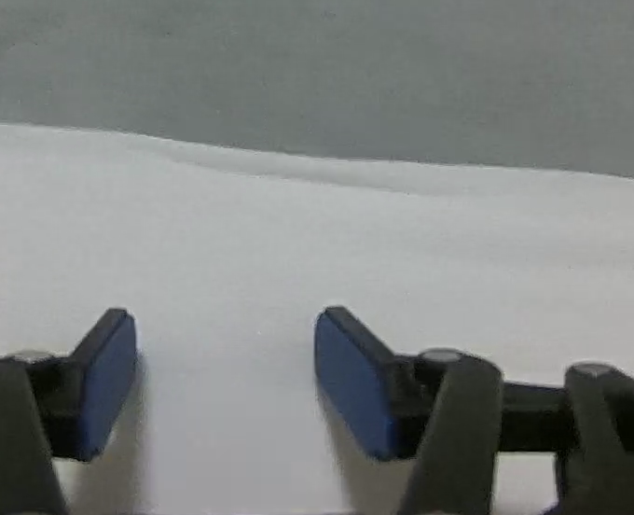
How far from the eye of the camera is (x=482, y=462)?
7.4cm

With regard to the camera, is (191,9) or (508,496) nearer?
(508,496)

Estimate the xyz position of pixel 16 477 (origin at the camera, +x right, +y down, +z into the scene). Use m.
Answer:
(-0.031, 0.024, 0.066)

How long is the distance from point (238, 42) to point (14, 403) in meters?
0.203

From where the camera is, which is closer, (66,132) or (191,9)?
(66,132)

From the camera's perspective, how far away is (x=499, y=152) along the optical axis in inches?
9.00

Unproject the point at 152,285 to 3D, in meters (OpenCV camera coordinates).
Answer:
(-0.044, 0.008, 0.181)

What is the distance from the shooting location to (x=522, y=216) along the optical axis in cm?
20.8

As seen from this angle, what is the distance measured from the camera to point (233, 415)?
0.530 feet

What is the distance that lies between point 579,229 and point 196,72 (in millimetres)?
145

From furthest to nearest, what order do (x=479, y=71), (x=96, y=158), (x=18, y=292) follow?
(x=479, y=71)
(x=96, y=158)
(x=18, y=292)

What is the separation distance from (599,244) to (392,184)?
69 millimetres

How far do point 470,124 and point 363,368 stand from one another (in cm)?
14.5

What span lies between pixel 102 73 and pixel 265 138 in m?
0.071

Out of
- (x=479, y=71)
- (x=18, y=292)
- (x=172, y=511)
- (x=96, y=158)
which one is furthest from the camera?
(x=479, y=71)

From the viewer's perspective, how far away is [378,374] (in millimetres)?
108

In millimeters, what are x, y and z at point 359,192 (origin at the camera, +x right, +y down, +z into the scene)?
(13, -19, 209)

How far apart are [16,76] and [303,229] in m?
0.130

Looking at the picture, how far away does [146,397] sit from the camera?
0.162m

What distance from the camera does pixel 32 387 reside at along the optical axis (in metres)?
0.094

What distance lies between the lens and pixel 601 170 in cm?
22.8

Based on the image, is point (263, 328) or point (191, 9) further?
point (191, 9)

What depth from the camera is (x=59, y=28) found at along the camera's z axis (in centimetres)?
25.8
